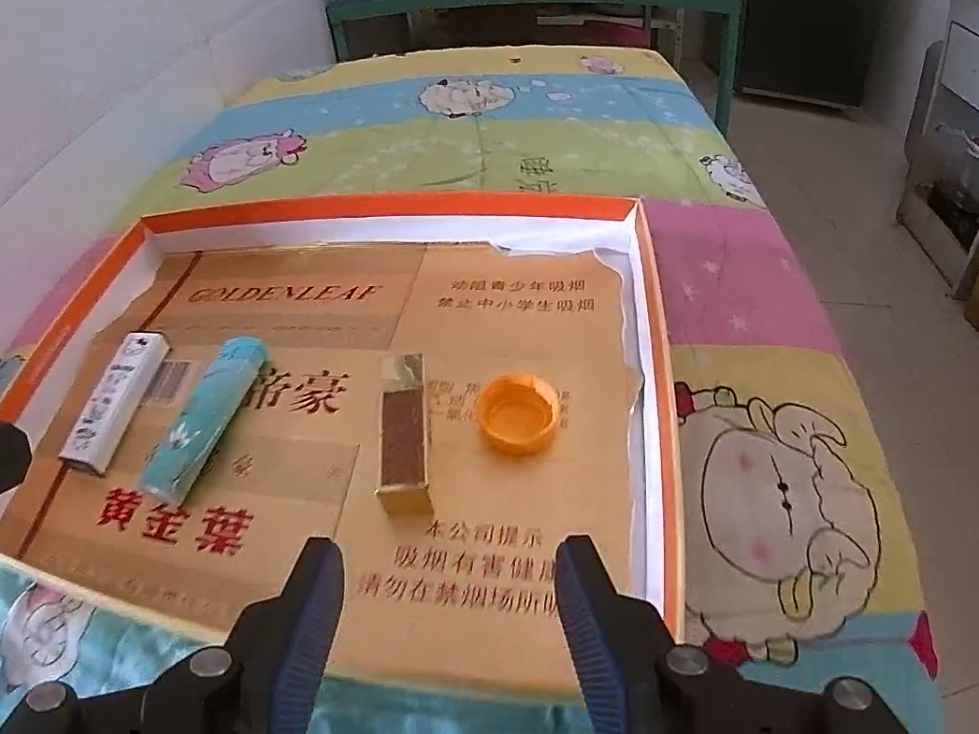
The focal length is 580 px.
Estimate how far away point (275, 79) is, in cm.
60.5
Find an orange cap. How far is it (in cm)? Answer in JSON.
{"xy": [521, 411], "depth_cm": 21.7}
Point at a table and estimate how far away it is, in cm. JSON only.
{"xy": [787, 274], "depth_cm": 27.1}
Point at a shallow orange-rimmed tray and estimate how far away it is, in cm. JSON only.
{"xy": [658, 349], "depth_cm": 20.5}
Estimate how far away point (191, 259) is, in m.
0.329
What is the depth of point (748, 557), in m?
0.175
